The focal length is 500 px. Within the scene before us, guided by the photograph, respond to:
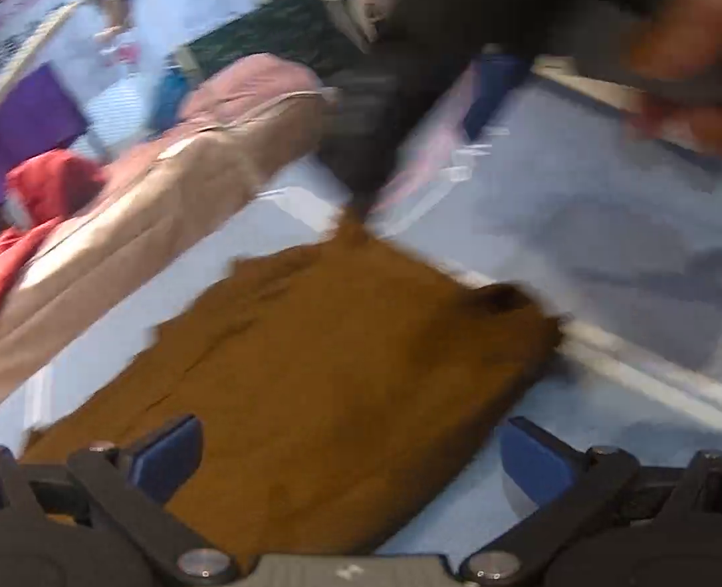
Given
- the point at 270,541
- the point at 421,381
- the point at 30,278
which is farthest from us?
the point at 30,278

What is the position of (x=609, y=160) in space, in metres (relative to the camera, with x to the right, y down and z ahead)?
(0.143, -0.076, 0.251)

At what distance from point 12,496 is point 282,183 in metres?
0.393

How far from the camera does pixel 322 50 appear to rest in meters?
3.316

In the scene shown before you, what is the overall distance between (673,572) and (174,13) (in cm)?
379.4

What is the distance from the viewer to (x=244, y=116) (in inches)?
40.69

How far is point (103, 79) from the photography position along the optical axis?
284.1 cm

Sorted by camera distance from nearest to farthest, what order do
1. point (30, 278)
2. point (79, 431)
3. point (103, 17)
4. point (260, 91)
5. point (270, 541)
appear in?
point (270, 541) < point (79, 431) < point (30, 278) < point (260, 91) < point (103, 17)

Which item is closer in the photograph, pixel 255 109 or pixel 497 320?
pixel 497 320

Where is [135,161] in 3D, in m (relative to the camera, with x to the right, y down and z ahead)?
(-0.563, -0.332, 1.117)

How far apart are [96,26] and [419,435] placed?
3629 millimetres

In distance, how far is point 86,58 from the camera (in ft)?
8.956

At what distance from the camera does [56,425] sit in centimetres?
29.3

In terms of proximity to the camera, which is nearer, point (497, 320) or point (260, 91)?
point (497, 320)

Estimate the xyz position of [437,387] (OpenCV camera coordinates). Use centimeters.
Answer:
(3.1, 3.8, 19.6)

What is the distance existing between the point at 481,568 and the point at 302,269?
0.248 m

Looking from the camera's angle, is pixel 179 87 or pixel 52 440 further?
pixel 179 87

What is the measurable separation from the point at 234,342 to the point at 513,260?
0.510 ft

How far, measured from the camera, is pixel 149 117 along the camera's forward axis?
4.495 feet

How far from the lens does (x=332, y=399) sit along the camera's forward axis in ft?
0.692

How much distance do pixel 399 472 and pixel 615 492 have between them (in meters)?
0.106

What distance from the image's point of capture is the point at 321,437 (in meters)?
0.198

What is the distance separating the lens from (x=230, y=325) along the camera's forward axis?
283 mm
